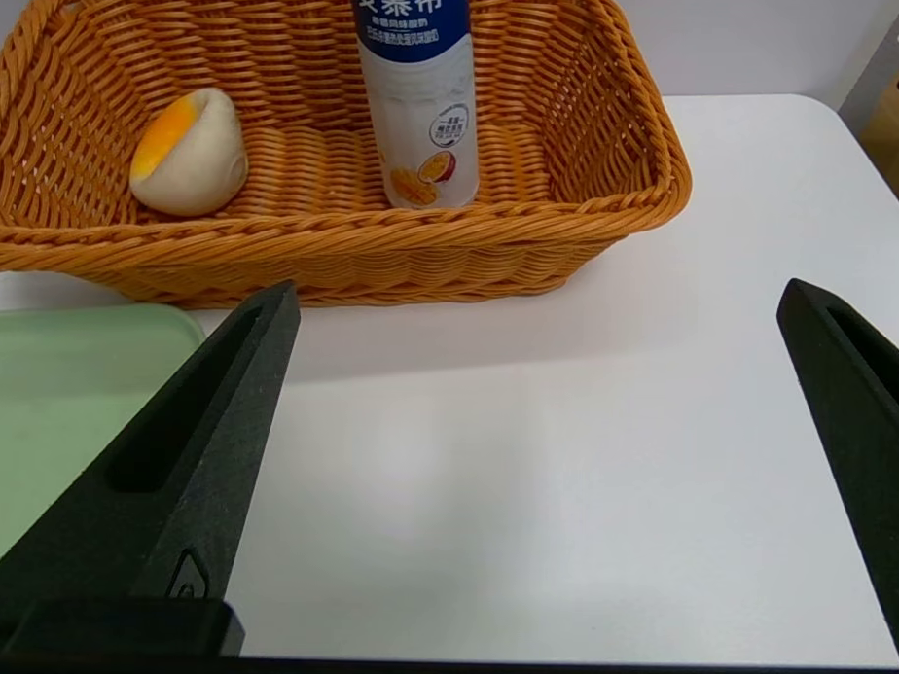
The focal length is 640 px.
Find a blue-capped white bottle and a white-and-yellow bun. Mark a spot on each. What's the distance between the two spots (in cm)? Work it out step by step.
Blue-capped white bottle: pixel (418, 101), depth ≈ 27.7 cm
White-and-yellow bun: pixel (189, 154), depth ≈ 31.2 cm
Difference across the image ≈ 11.8 cm
Depth difference = 31.2 - 27.7 = 3.5 cm
Straight-line distance = √(difference across the image² + depth difference²) = √(11.8² + 3.5²) = 12.3 cm
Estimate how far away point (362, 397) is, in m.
0.306
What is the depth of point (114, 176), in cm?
33.3
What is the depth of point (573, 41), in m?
0.363
